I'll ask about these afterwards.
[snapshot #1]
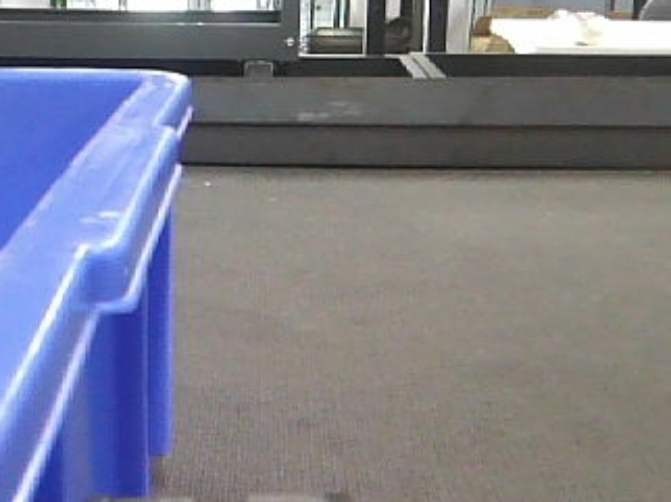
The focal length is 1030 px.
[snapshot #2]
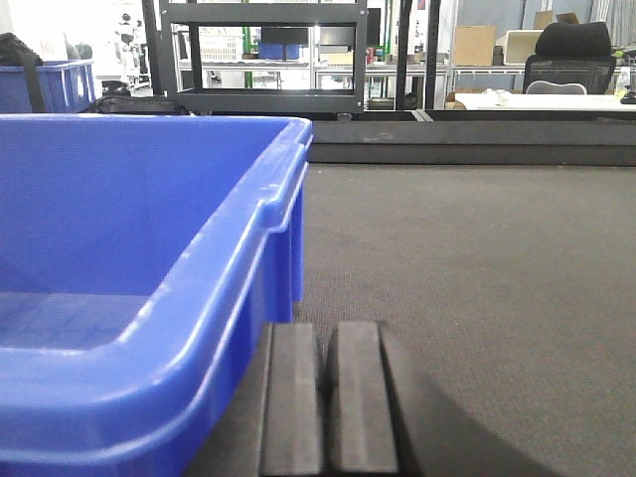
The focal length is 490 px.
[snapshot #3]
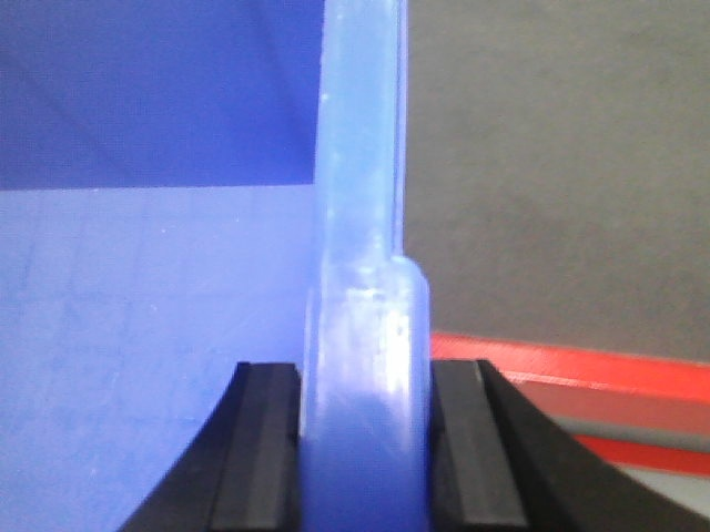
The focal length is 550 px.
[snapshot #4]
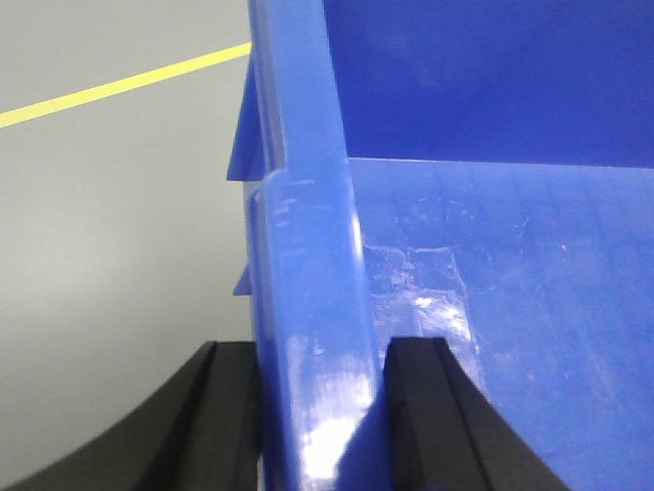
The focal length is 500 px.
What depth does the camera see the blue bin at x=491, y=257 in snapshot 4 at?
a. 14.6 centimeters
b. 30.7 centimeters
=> b
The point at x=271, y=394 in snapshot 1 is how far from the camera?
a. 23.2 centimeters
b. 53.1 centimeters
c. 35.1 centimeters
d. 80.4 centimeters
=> b
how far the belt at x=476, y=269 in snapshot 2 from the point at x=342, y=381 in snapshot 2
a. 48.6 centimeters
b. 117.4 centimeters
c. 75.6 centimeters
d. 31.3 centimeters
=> a
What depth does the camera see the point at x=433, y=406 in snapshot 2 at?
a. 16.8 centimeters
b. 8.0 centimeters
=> b
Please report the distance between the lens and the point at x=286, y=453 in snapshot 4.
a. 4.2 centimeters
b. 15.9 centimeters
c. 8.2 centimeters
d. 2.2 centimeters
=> c
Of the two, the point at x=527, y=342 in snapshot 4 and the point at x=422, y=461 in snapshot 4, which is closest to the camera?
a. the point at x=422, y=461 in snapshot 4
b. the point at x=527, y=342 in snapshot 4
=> a
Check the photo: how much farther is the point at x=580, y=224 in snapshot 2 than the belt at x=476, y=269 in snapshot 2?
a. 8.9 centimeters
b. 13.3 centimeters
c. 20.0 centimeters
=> b
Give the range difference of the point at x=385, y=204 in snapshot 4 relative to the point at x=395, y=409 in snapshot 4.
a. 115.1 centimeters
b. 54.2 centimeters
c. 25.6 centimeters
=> c
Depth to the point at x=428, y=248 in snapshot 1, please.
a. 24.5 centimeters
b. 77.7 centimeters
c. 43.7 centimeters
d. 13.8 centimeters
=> b
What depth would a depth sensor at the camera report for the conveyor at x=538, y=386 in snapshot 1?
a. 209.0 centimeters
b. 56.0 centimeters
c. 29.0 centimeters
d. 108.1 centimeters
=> b
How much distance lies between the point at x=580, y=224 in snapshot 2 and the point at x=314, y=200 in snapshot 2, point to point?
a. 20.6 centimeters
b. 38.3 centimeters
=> b
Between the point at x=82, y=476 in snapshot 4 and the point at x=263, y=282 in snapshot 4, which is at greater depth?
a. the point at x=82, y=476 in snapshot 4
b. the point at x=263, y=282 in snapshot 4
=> b
